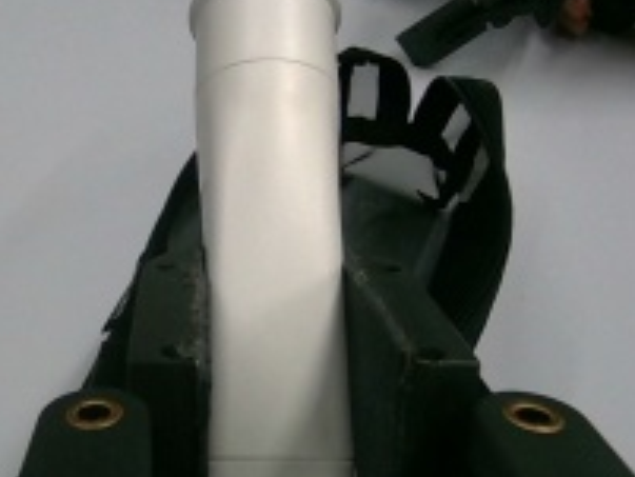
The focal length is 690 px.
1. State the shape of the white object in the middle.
A long cylinder
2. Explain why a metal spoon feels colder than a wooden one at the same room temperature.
Metal conducts heat away from your hand faster than wood does.
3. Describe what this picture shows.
A white cylindrical object is held between the dark jaws of a gripper, with a black strap-like item behind it on a pale surface.
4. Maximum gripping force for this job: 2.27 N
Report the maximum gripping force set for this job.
2.27 N
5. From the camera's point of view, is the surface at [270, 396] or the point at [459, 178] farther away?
point at [459, 178]
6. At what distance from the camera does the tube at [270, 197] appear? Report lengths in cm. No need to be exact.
11
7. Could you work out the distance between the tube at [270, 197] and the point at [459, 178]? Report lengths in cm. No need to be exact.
18
